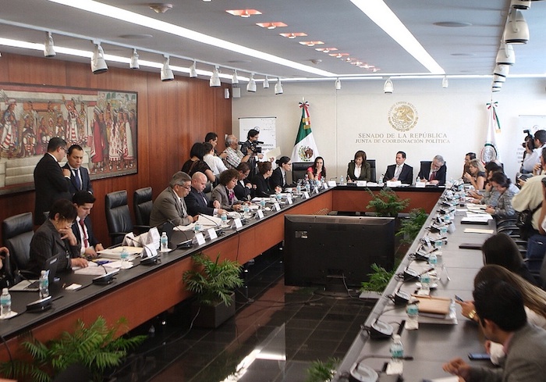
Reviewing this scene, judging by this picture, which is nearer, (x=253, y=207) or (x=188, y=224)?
(x=188, y=224)

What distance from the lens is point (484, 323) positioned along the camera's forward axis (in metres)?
2.34

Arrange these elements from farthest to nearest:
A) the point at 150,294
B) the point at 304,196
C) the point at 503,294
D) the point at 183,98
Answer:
the point at 183,98
the point at 304,196
the point at 150,294
the point at 503,294

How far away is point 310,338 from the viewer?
211 inches

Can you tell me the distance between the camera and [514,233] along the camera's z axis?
21.5 ft

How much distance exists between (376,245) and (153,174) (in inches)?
227

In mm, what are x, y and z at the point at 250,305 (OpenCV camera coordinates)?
(-218, 1117, 6379)

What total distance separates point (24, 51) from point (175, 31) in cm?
220

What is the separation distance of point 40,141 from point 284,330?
4153 millimetres

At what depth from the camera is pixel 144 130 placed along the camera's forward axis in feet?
33.9

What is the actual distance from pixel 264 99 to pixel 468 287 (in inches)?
422

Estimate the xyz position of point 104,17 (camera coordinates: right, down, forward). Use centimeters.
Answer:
(-136, -140, 526)

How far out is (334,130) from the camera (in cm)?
1410

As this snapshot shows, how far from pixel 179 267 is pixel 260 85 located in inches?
372

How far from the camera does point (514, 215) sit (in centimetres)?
711

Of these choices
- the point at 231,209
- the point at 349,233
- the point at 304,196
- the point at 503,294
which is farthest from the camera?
the point at 304,196

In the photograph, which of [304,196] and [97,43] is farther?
[304,196]

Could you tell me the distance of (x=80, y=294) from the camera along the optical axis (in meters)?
3.92

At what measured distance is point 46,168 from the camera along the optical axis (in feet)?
22.6

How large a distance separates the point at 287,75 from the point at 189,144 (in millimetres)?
2244

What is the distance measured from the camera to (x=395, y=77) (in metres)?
13.2

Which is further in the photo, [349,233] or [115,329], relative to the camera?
[349,233]

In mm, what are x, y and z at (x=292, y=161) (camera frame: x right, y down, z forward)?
(415, -644, 14125)
